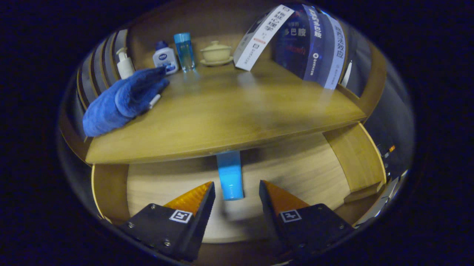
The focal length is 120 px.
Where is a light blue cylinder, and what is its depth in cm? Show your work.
Pixel: (230, 175)
Edges: (219, 177), (242, 174)
Size in the image = sqrt((242 - 219)^2 + (177 - 174)^2) = 23 px
Actual size ≈ 3.5 cm
Distance from the camera = focal length * actual size / size in the image = 120 * 3.5 / 23 = 18.3 cm
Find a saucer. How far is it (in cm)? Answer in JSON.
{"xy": [216, 63], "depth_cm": 23.7}
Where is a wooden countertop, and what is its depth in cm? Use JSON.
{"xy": [229, 111], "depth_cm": 12.8}
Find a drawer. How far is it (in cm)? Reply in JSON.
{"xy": [303, 173], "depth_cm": 18.8}
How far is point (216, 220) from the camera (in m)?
0.144
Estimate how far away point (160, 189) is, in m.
0.170
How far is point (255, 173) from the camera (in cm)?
19.7
